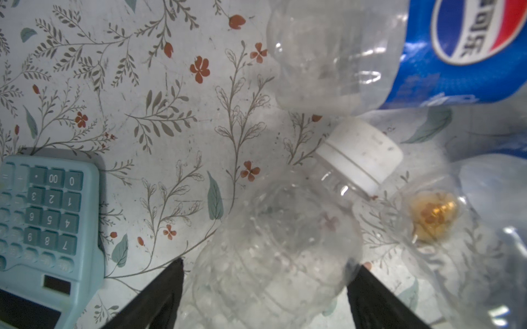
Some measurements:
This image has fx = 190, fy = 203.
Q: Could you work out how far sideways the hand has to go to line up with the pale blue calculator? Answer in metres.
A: left 0.18 meters
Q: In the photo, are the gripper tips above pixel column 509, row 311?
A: yes
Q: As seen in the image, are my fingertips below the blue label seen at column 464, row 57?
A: yes
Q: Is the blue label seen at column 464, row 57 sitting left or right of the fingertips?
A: right
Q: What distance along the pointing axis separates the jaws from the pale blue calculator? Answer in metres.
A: 0.05 meters
